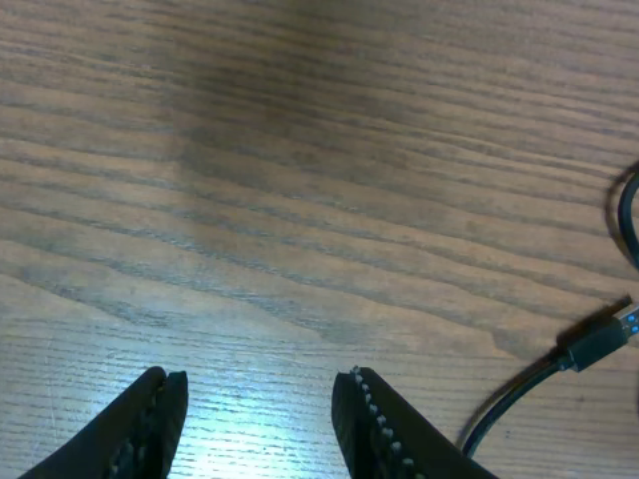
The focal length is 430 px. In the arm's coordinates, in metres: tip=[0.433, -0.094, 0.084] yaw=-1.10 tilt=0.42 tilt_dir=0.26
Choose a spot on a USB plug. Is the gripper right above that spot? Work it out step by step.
USB plug: pixel (603, 338)
Going straight down, the gripper lands at: (238, 308)
Offset right in the image ≈ 0.167 m
Offset up in the image ≈ -0.014 m
Image right, in the arm's axes = (cos(yaw), sin(yaw)) = (cos(-1.10), sin(-1.10)) = (0.454, -0.891)
Image up, in the arm's axes = (-sin(yaw), cos(yaw)) = (0.891, 0.454)
Move = offset right * image right + offset up * image up = 0.167 * (0.454, -0.891) + (-0.014) * (0.891, 0.454) = (0.063, -0.155) m
New position = tip + move = (0.433, -0.094) + (0.063, -0.155) = (0.496, -0.249) m
Length of the move = sqrt(0.063^2 + (-0.155)^2) = 0.167 m
Lined up (within 0.02 m)? 0.167 >= 0.02, so no
